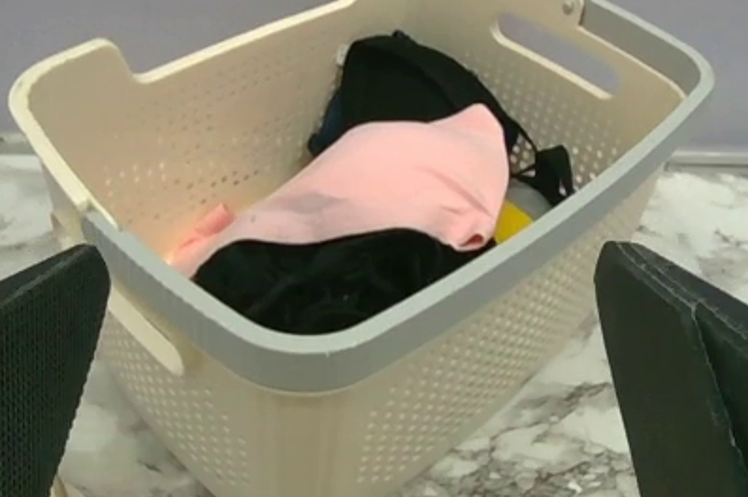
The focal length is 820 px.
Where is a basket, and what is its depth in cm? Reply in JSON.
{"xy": [347, 441], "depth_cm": 38.3}
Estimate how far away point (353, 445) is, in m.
0.39
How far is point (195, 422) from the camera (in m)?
0.41
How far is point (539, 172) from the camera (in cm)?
60.0
